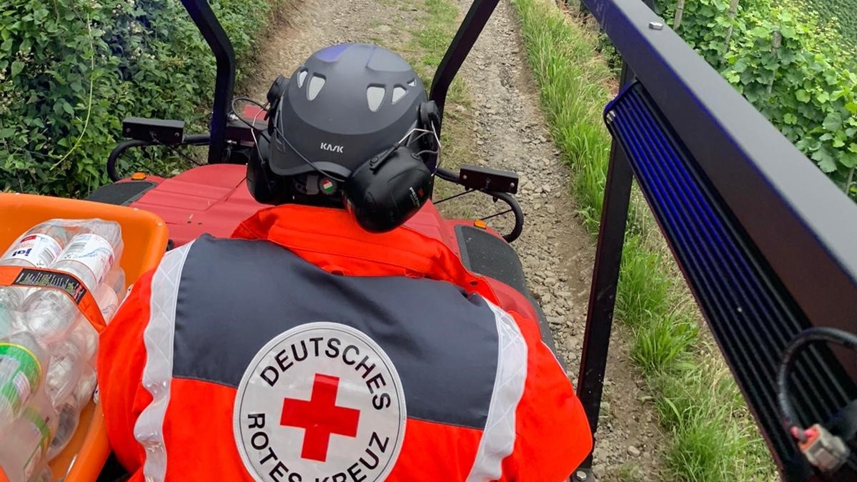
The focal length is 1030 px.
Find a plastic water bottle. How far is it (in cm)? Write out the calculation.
Pixel: (83, 267)
Edge pixels: (36, 337), (113, 222)
Size in pixels = sqrt((113 - 36)^2 + (337 - 222)^2) = 138 px
Actual size: about 21.8 cm
Depth = focal length * actual size / size in pixels = 1030 * 21.8 / 138 = 162.7 cm
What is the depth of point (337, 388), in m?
1.274
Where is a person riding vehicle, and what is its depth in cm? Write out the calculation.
Pixel: (334, 318)
Edge pixels: (166, 253), (584, 418)
Size in pixels = sqrt((584 - 166)^2 + (418 - 253)^2) = 449 px
Actual size: about 56.4 cm
Depth = focal length * actual size / size in pixels = 1030 * 56.4 / 449 = 129.4 cm
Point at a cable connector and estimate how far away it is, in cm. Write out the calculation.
Pixel: (824, 449)
Edge pixels: (804, 432), (843, 463)
Size in pixels = sqrt((843 - 804)^2 + (463 - 432)^2) = 50 px
Actual size: about 3.8 cm
Depth = focal length * actual size / size in pixels = 1030 * 3.8 / 50 = 78.3 cm
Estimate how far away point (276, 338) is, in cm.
126.7
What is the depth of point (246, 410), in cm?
126.7
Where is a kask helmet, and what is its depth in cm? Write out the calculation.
Pixel: (344, 111)
Edge pixels: (270, 150), (416, 73)
Size in pixels = sqrt((416 - 270)^2 + (150 - 73)^2) = 165 px
Actual size: about 22.7 cm
Depth = focal length * actual size / size in pixels = 1030 * 22.7 / 165 = 141.7 cm
